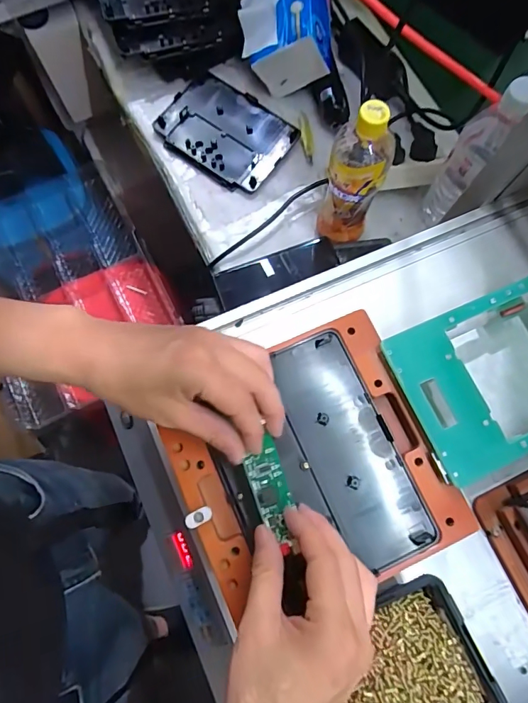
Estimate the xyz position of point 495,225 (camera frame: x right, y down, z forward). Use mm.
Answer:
(248, -135, 478)

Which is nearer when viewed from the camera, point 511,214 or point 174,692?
point 511,214

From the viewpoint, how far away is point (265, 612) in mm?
272

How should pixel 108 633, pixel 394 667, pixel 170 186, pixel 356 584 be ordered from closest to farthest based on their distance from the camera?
pixel 356 584
pixel 394 667
pixel 108 633
pixel 170 186

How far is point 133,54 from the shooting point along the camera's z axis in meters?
0.65

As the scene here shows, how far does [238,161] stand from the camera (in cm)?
66.0

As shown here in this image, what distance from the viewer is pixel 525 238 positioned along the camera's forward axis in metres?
0.47

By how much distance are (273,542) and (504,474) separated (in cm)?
24.8

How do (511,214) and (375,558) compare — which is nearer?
(375,558)

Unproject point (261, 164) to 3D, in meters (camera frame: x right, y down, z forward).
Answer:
(-0.004, -0.275, 0.652)

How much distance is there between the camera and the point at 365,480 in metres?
0.35

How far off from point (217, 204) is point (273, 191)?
0.08 m

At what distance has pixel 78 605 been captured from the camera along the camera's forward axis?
0.48 meters

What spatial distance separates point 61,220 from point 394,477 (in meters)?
0.92

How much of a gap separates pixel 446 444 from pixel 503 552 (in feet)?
0.44

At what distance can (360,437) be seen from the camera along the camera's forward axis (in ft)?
1.19

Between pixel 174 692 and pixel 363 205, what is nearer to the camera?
pixel 363 205

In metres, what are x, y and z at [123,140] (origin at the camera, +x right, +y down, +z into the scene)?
(-0.320, -0.483, 1.016)

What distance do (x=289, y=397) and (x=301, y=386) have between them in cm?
1.4

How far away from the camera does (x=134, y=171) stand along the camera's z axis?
3.292 feet

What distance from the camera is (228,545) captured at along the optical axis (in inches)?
13.33

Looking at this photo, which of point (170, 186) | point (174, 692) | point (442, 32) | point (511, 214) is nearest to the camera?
point (511, 214)

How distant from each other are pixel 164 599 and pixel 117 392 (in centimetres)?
111.2
